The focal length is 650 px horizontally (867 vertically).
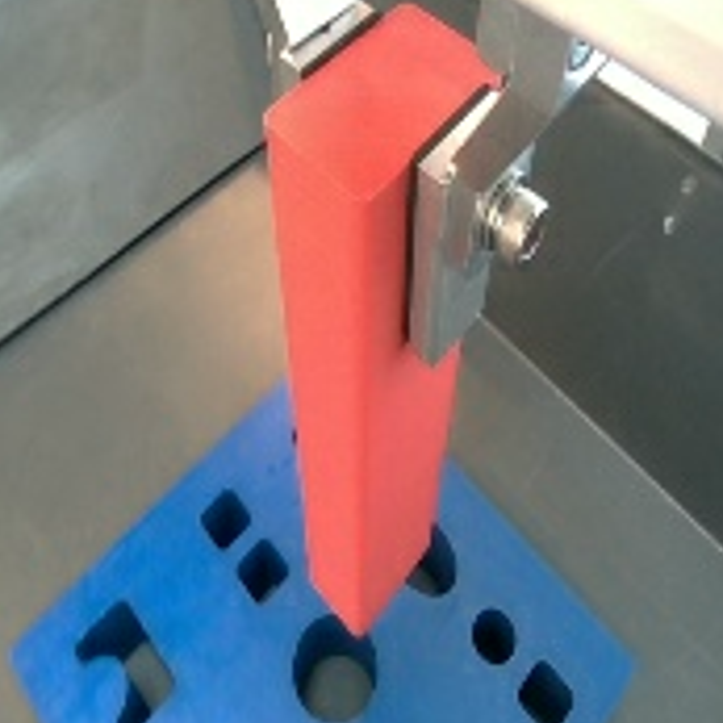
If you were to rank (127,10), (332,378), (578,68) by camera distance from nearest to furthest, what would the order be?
(578,68), (332,378), (127,10)

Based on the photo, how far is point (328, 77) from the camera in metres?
0.126

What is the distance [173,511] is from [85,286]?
21.0 centimetres

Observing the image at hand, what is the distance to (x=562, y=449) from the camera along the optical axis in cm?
44.4

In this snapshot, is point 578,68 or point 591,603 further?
point 591,603

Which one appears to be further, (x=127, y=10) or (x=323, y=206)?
(x=127, y=10)

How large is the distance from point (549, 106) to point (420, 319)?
0.042m

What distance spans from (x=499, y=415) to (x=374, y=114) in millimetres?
354

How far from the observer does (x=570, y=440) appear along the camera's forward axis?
0.447m

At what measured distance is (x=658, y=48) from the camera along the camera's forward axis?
0.072 m

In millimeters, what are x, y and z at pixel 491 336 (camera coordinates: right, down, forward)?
(97, -14, 490)

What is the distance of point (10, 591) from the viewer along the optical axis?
39.1cm

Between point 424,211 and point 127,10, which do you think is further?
point 127,10

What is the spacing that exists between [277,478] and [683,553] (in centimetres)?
25.7

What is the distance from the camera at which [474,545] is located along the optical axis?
35.6 cm

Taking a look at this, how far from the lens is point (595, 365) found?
442 millimetres

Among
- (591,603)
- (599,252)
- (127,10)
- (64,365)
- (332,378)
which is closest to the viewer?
(332,378)

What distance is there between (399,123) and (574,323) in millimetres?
355

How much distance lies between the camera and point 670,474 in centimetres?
42.3

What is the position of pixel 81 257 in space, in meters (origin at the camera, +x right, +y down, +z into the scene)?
(-0.217, -0.061, 0.503)

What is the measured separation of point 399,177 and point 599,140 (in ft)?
1.075

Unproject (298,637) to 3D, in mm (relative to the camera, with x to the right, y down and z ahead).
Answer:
(-32, 107, 331)

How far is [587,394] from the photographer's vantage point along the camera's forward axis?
0.453 meters
